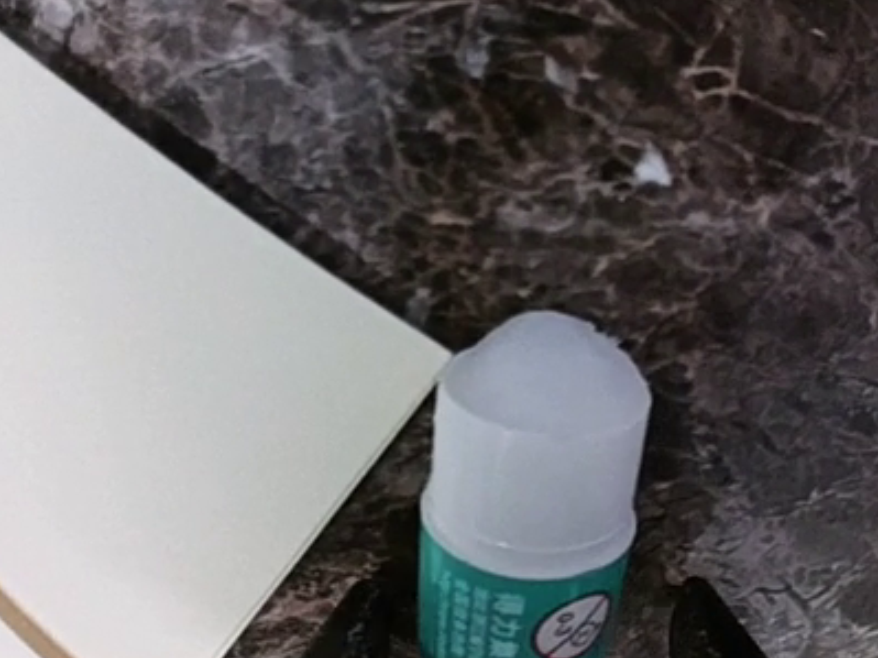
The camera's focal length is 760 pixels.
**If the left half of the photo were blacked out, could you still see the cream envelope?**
no

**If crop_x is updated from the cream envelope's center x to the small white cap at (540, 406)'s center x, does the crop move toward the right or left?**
right

